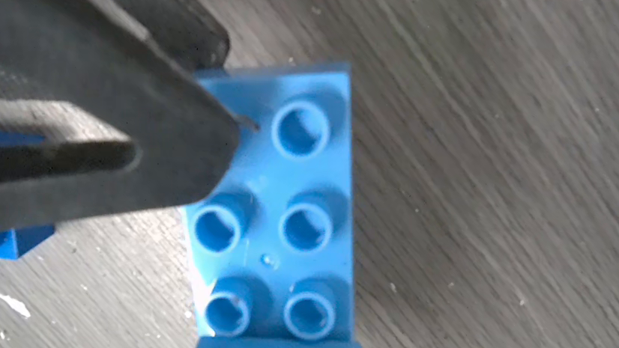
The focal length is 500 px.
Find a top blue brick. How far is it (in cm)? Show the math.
Position in the image: (268, 231)
Edges: (266, 72), (268, 337)
Apparent size = sqrt((268 - 266)^2 + (337 - 72)^2) = 265 px
Actual size: about 4.4 cm
Depth = focal length * actual size / apparent size = 500 * 4.4 / 265 = 8.3 cm
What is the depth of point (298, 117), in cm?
8.2
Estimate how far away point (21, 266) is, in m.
0.173
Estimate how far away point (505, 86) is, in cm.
13.2
